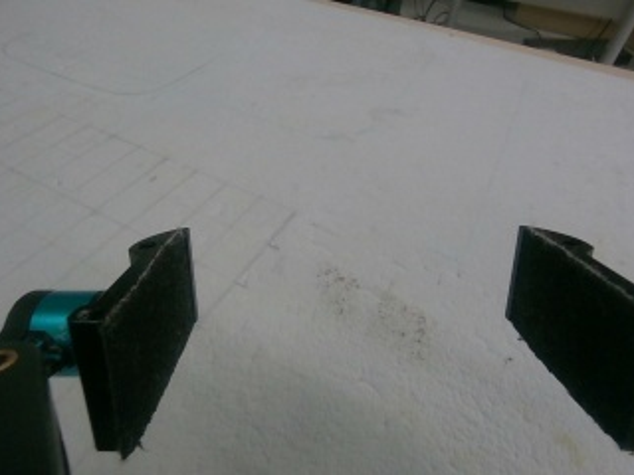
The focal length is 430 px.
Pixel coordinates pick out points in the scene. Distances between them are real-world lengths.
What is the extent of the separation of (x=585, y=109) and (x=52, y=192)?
1.058 feet

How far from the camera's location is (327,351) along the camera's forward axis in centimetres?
15.2

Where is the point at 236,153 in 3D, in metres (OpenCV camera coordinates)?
(-0.043, -0.045, 0.230)

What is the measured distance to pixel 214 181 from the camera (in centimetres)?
21.3

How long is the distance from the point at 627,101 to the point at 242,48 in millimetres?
277

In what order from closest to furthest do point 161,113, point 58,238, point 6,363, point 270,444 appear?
point 6,363
point 270,444
point 58,238
point 161,113

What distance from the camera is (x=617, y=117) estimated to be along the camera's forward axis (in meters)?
0.284

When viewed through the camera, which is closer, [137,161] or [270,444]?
[270,444]

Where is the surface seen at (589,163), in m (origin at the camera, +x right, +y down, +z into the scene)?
(0.154, -0.042, 0.245)

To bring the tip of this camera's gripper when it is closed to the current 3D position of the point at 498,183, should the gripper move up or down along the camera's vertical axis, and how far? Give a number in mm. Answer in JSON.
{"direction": "up", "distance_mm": 35}

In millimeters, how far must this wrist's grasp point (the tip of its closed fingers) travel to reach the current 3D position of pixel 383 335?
57

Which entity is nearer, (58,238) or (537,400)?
(537,400)

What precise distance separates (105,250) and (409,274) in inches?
4.97

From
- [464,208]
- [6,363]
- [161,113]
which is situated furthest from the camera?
[161,113]

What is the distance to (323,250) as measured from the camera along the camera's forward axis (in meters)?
0.185

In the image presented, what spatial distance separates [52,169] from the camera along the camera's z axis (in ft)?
0.696

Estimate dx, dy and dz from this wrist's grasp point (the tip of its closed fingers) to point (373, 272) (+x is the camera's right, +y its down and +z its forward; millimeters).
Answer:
(17, 8, 66)

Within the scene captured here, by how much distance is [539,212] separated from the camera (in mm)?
211

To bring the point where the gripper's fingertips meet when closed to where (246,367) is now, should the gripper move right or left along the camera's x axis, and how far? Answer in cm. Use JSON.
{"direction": "left", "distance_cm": 3.0}

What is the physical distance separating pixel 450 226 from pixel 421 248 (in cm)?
2.2

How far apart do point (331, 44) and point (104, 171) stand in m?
0.211

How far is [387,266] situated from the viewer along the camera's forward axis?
0.595 feet

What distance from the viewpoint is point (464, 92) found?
0.296m

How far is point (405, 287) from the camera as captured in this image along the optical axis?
174 millimetres

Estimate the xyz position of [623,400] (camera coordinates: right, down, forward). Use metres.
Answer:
(0.049, 0.026, 0.069)

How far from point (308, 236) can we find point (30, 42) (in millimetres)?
283

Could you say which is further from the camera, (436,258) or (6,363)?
(436,258)
